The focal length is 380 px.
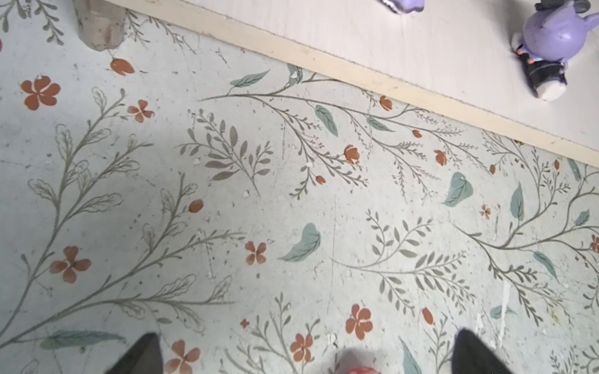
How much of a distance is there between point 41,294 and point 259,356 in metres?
0.098

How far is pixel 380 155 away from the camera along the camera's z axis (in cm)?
25.6

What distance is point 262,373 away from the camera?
0.192 m

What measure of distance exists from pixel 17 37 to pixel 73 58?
2.6 centimetres

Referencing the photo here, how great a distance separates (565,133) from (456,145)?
0.071 meters

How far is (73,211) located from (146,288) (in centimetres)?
4.7

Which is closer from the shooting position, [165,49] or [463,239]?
[165,49]

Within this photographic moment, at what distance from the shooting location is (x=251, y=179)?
21.5 cm

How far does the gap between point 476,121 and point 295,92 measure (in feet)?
0.367

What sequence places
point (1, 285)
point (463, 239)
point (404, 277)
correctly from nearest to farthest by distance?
point (1, 285) → point (404, 277) → point (463, 239)

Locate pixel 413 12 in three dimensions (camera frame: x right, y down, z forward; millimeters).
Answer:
(64, -92, 201)

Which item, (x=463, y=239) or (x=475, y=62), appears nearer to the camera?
(x=475, y=62)

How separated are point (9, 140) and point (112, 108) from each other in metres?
0.045

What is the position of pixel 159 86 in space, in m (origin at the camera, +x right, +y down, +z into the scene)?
(-0.077, -0.053, 0.207)

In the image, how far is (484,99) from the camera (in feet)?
0.700

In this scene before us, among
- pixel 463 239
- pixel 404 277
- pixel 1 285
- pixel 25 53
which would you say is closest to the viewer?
pixel 1 285

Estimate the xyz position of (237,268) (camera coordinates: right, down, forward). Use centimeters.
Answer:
(-3.1, 3.7, 19.9)

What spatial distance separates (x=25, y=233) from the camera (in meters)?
0.168

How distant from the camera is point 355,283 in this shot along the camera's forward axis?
0.224 m

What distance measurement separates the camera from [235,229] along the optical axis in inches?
8.03

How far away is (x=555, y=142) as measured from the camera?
23.8 cm

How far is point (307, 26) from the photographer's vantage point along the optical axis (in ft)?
0.576

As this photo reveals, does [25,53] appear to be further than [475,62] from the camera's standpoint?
No
